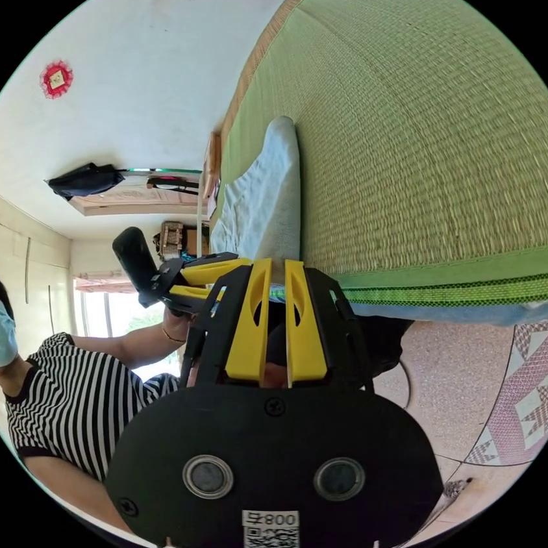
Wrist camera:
Seen from the camera, the spot at (x=136, y=305) lies at a depth of 2392mm.
Seen from the camera, the spot at (x=410, y=259) lies at a depth of 91mm.
Seen from the camera, the spot at (x=182, y=119) lies at a depth of 669mm.
Seen from the camera, the spot at (x=316, y=348) lies at a depth of 68mm.
Seen from the camera, the spot at (x=130, y=309) lies at a depth of 2355mm.
